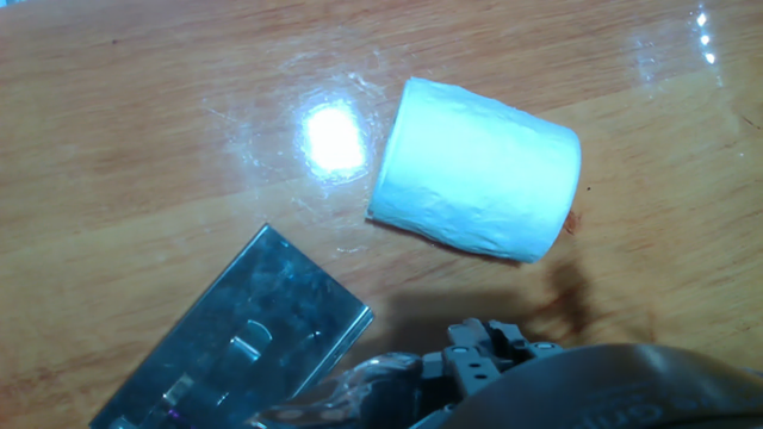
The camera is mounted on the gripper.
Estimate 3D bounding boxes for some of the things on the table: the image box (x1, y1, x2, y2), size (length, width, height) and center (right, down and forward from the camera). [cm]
1. white paper roll: [367, 77, 581, 262]; [10.9, 8.8, 8.9]; [5.4, -2.4, 34.5] cm

